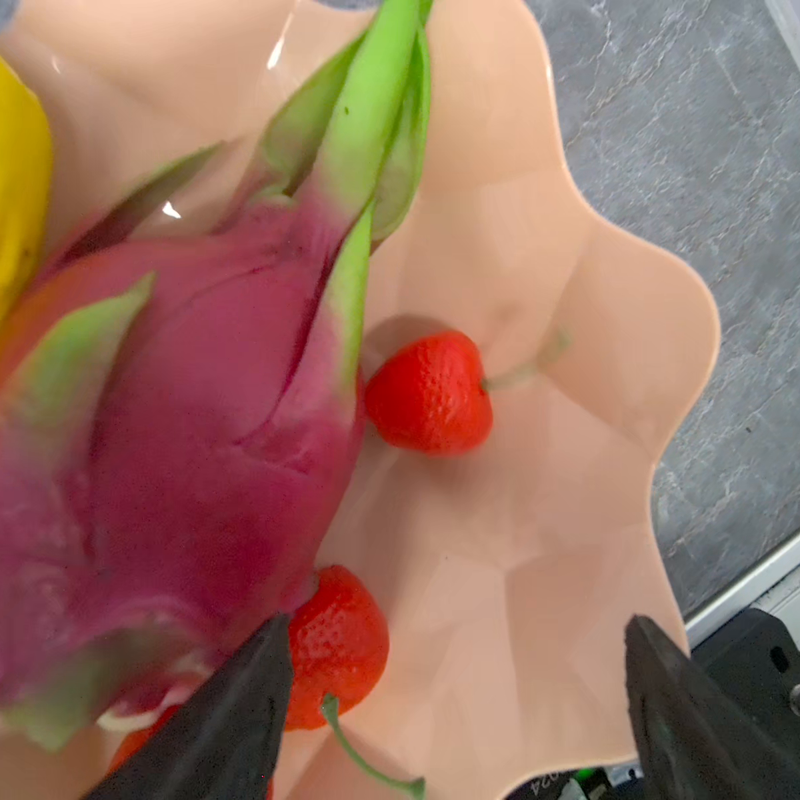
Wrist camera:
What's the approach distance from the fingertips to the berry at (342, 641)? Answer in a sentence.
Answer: Counting only the direction the gripper points, the berry at (342, 641) is ahead of the jaw tips by 0.6 in.
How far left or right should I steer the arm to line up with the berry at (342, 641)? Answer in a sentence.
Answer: Lining my fingers up with the berry at (342, 641) takes a sideways move of 1.2 in left.
